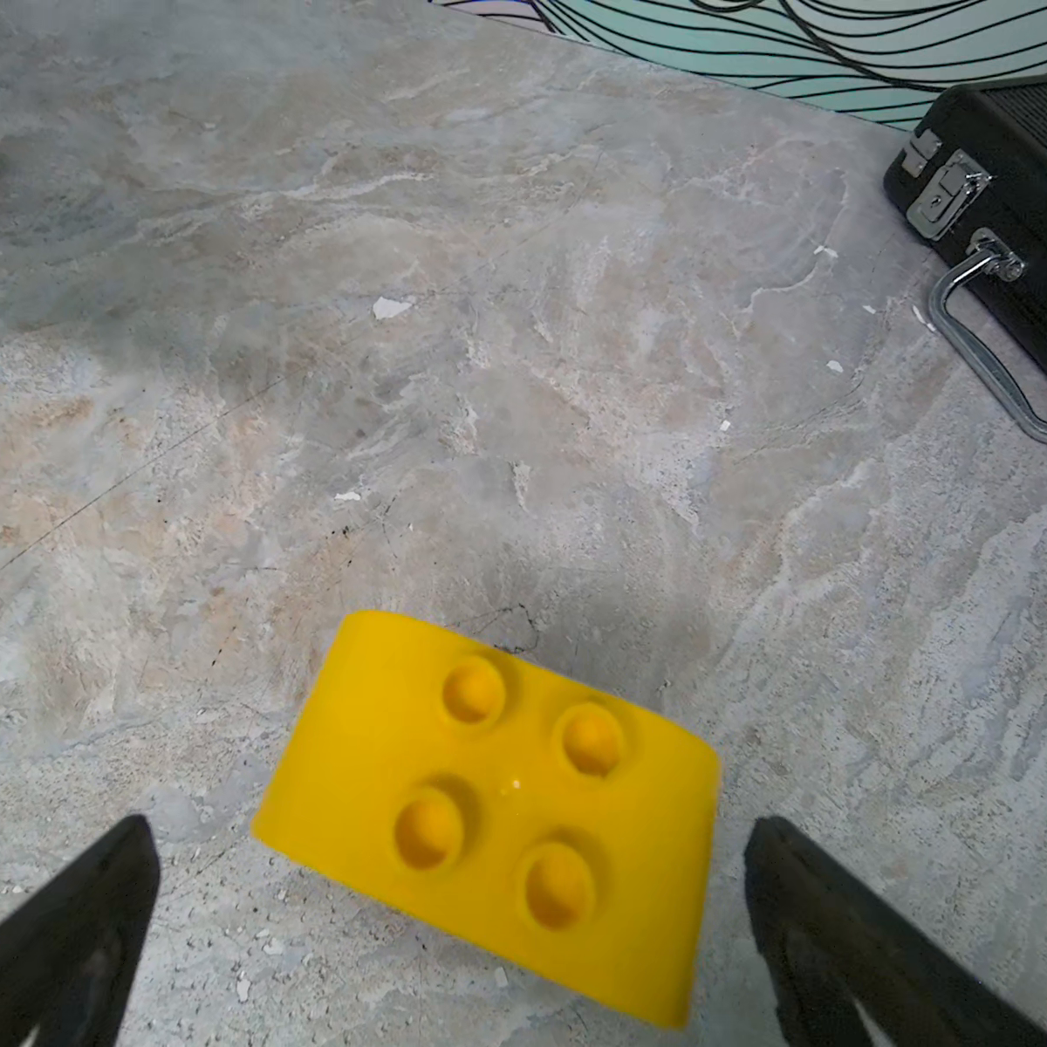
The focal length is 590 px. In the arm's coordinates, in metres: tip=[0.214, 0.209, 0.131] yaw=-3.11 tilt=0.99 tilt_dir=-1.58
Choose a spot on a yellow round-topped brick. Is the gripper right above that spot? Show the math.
Yellow round-topped brick: at (489, 817)
Where the gripper would land: (448, 853)
Error right in the image ≈ 0.003 m
Error up in the image ≈ 0.003 m
Image right, in the arm's axes = (cos(yaw), sin(yaw)) = (cos(-3.11), sin(-3.11)) = (-1.000, -0.032)
Image up, in the arm's axes = (-sin(yaw), cos(yaw)) = (0.032, -1.000)
Move = error right × image right + error up × image up = 0.003 × (-1.000, -0.032) + 0.003 × (0.032, -1.000) = (-0.003, -0.003) m
Goal = tip + move = (0.214, 0.209) + (-0.003, -0.003) = (0.211, 0.206) m
Distance to move = √((-0.003)² + (-0.003)²) = 0.004 m
Lined up (within 0.02 m)? 0.004 < 0.02, so yes
